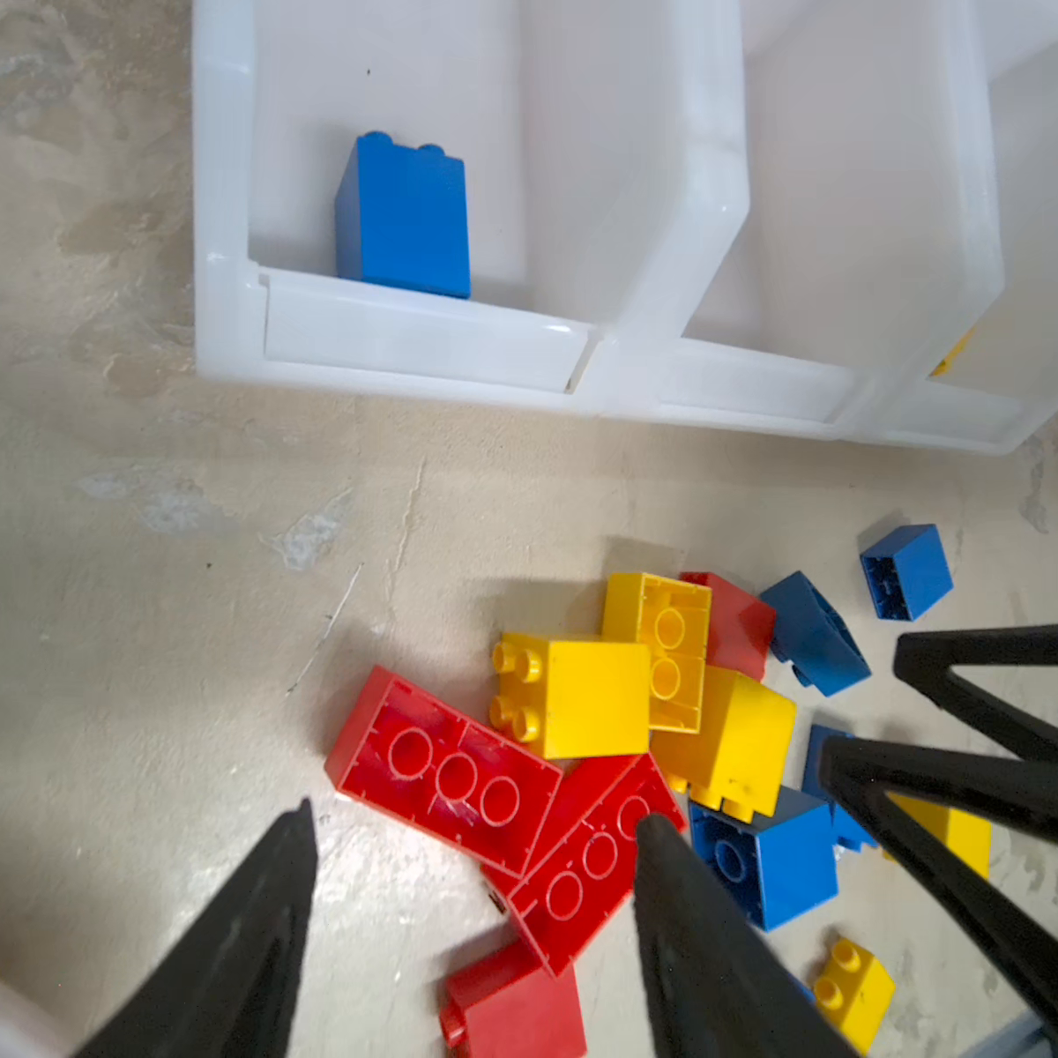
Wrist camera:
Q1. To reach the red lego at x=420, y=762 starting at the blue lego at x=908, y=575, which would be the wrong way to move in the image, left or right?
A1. right

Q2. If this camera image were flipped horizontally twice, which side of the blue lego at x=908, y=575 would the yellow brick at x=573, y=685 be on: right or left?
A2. left

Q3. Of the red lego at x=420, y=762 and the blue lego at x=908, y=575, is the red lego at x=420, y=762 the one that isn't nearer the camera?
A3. no

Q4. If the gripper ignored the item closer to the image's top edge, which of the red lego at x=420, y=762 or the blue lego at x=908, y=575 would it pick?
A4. the red lego

